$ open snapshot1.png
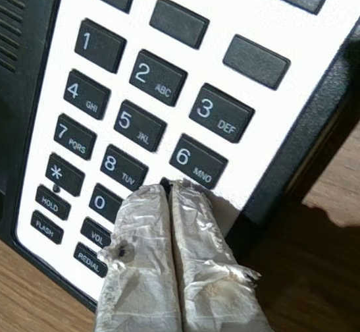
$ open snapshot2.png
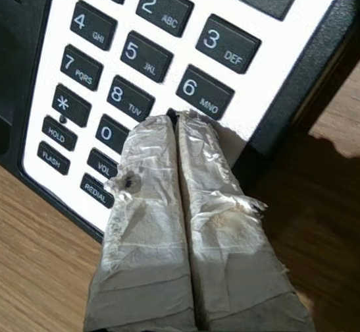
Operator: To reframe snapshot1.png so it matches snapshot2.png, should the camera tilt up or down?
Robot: down
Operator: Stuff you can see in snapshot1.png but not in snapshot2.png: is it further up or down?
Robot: up
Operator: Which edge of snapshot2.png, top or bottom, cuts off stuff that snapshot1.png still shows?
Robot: top
